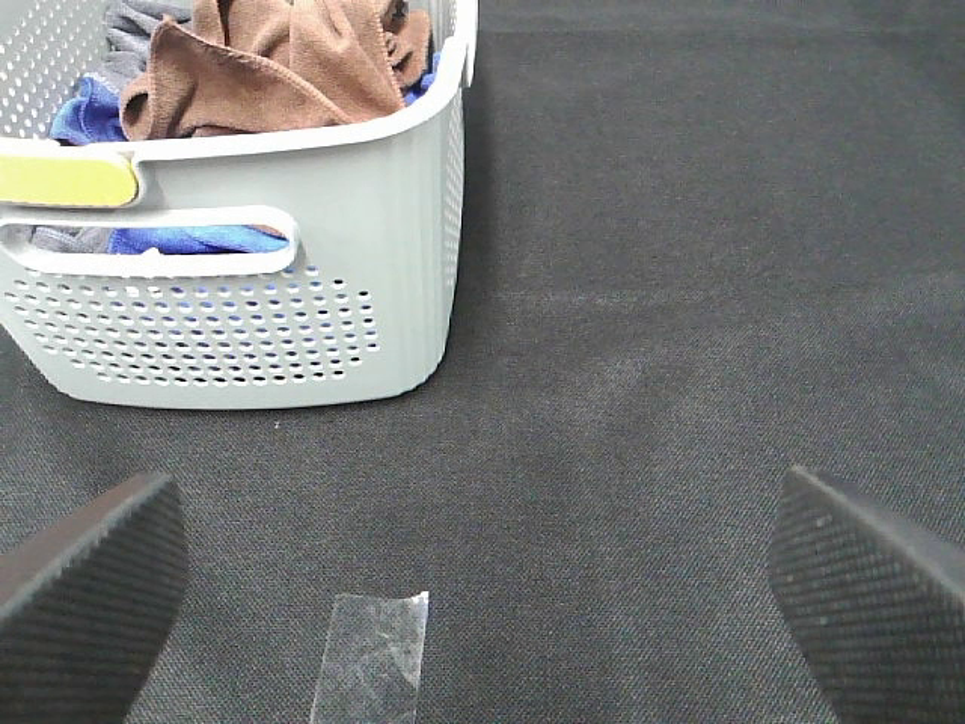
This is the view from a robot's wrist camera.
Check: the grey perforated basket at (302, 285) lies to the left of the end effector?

Yes

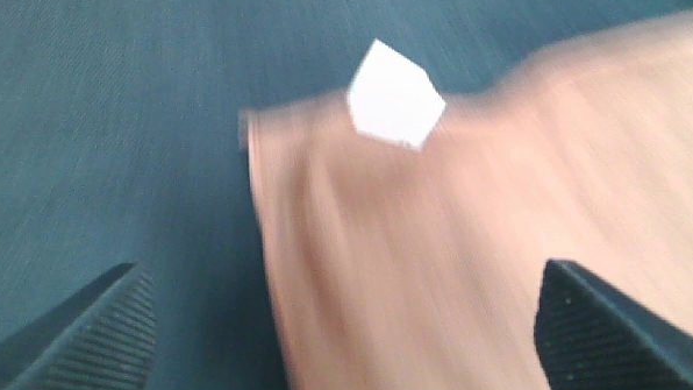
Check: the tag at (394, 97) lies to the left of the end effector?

No

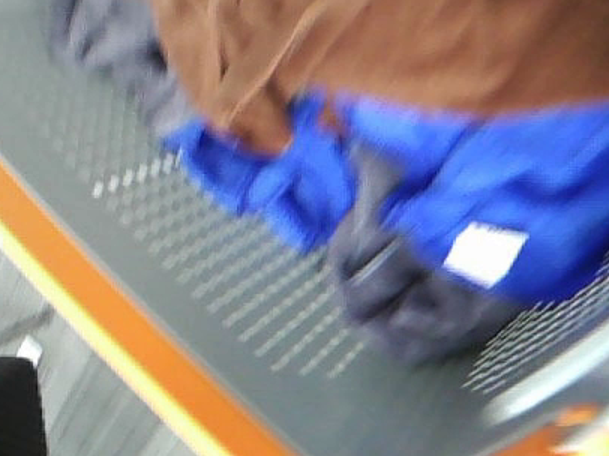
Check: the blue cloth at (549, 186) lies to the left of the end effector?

No

